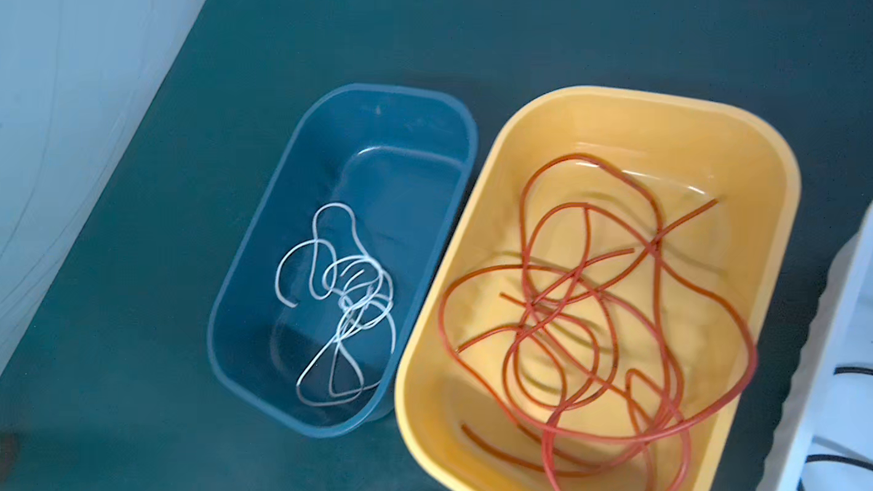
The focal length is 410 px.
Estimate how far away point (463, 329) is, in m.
0.307
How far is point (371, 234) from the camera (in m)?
0.367
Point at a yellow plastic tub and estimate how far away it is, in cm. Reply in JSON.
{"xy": [699, 150], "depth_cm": 25.9}
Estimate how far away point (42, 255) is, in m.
0.534
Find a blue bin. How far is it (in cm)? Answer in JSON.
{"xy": [379, 152], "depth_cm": 38.7}
